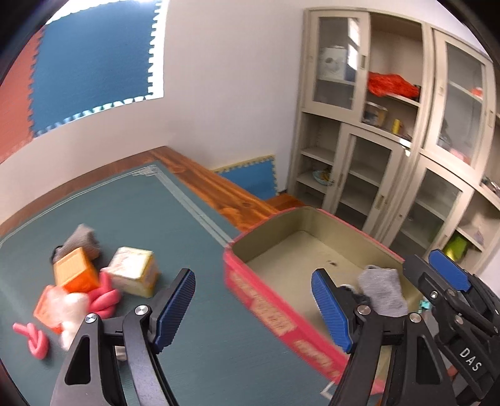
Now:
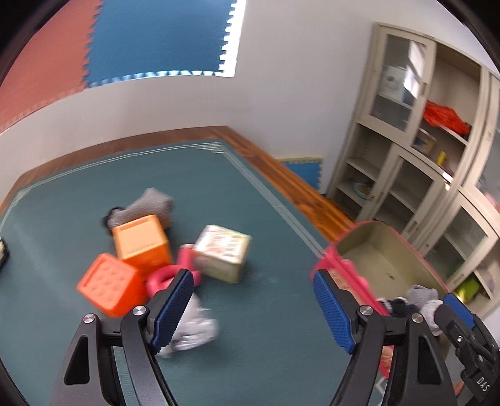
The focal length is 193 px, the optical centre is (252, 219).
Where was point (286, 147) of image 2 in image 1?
[232, 153]
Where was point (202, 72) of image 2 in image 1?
[133, 99]
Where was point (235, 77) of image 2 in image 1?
[165, 96]
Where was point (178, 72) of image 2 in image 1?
[111, 104]
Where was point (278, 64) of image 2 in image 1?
[206, 72]
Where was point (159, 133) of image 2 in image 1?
[104, 167]
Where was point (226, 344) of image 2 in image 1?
hidden
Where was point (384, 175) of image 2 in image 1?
[340, 157]
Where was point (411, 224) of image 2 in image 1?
[378, 199]
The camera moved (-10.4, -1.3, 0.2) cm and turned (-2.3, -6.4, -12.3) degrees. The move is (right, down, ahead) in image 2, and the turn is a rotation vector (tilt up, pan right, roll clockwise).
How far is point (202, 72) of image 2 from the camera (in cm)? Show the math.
Match in image 1: (133, 99)
Lens distortion: too large to triangulate
Estimated depth ≈ 56.1 cm
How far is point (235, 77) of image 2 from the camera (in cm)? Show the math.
Match in image 1: (165, 96)
Lens distortion: too large to triangulate
Estimated depth ≈ 62.8 cm
